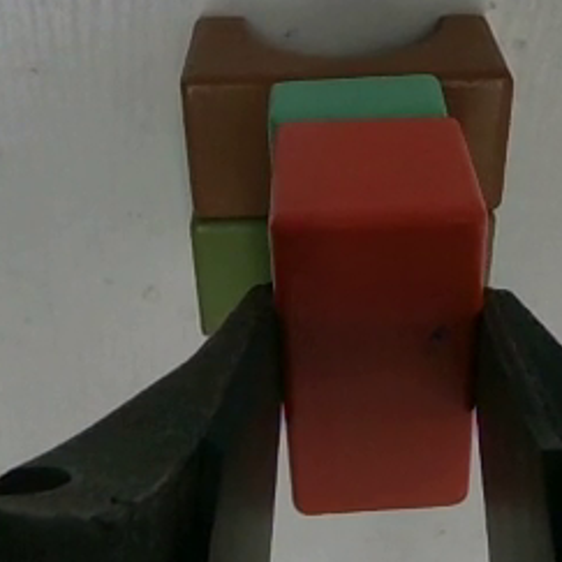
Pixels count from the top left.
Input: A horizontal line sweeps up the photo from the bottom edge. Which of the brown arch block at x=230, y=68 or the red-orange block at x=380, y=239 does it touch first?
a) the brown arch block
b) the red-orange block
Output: b)
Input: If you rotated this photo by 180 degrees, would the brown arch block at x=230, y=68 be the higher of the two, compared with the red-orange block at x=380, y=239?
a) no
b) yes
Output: a)
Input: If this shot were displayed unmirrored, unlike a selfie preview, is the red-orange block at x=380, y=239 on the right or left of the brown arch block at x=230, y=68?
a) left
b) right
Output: b)
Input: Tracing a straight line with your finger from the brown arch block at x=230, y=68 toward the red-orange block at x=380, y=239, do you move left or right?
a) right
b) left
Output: a)
